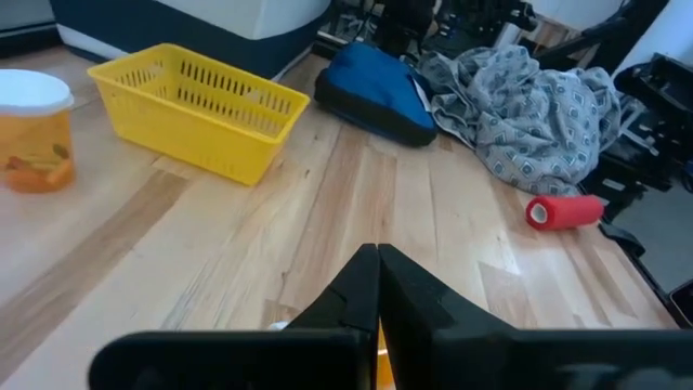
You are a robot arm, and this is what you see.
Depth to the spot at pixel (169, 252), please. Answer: About 23.6 cm
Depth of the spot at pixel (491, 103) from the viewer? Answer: About 55.6 cm
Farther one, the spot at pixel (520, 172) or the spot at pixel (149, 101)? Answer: The spot at pixel (520, 172)
